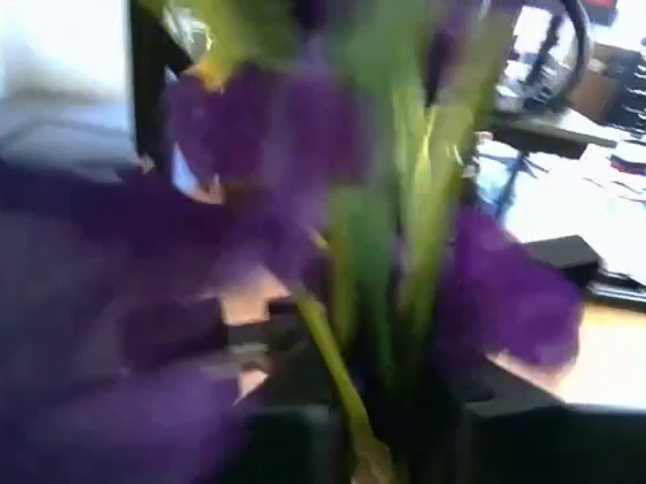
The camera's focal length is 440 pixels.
1. what depth is point (508, 387) at
In centimetres, please.
6.3 cm
2. Range to the green stems at (338, 367)? In centimetres, please.
7.1 cm
3. Compute the depth of point (533, 106) in camera coordinates. In centimetres, please.
101.2 cm
4. Next, the distance between point (444, 399) and the green stems at (338, 367). In centimetres, please.
1.7 cm
5. Need depth of point (444, 399) from the camera. In centimetres, please.
6.6 cm
6. I'd like to know which is nearer the camera: point (307, 389) or point (604, 105).
point (307, 389)
